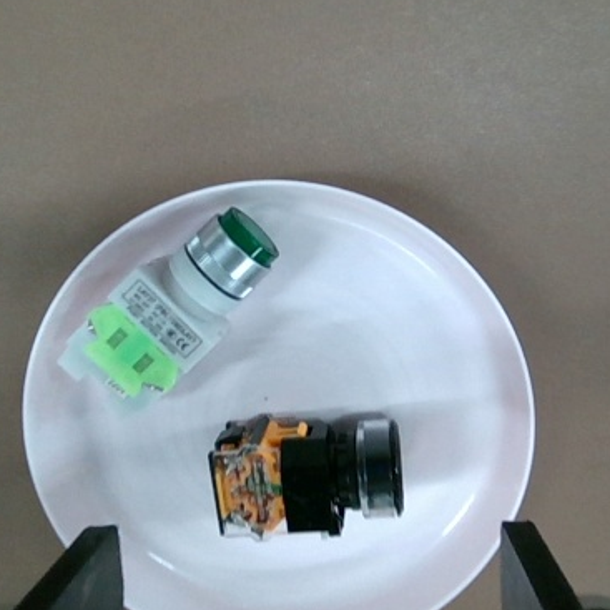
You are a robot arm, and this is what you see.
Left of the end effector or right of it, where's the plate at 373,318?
Right.
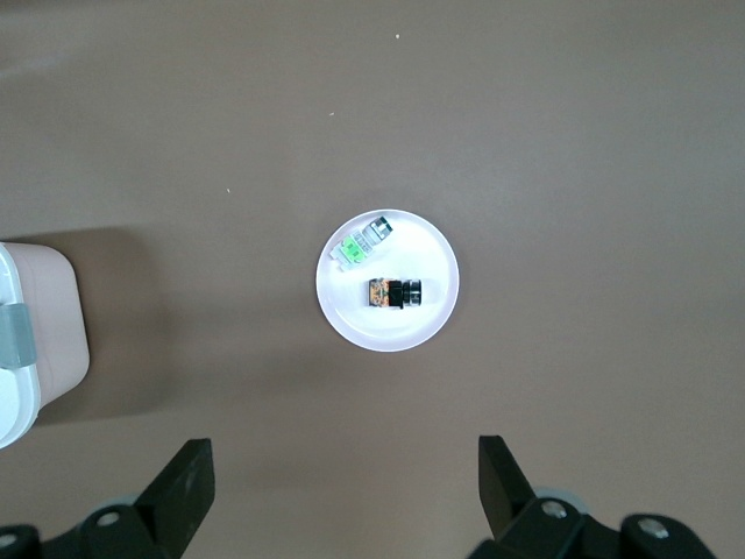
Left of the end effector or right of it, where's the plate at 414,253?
Right.
